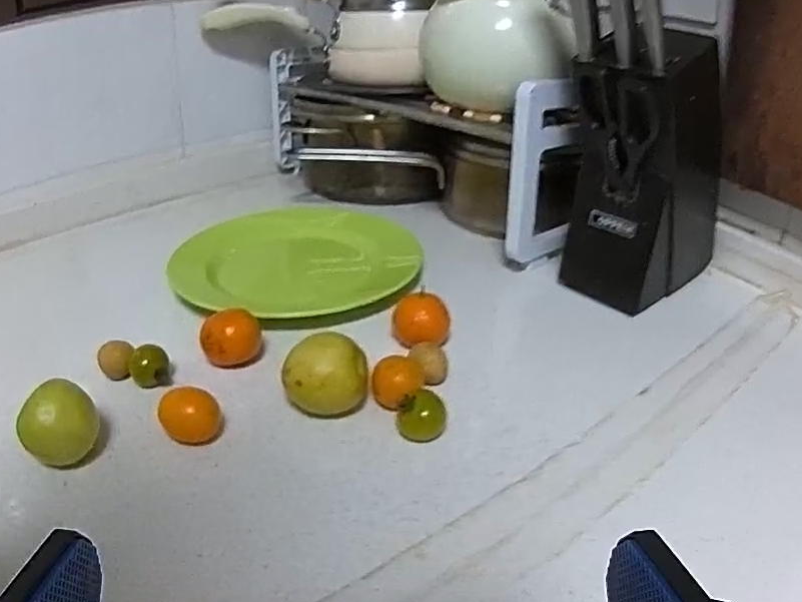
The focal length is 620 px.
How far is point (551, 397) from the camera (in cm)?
38.5
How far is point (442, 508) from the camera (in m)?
0.31
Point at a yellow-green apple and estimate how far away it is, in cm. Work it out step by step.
Position in the image: (325, 374)
Opposite edges: (280, 375), (367, 375)
Size in the image = 367 − 280 = 87 px
True size ≈ 5.1 cm
Depth = focal length × true size ÷ size in the image = 620 × 5.1 ÷ 87 = 36.3 cm
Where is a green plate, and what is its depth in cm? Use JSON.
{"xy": [295, 265], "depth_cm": 54.3}
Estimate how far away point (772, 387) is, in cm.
38.2
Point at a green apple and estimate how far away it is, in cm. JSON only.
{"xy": [59, 423], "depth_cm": 31.4}
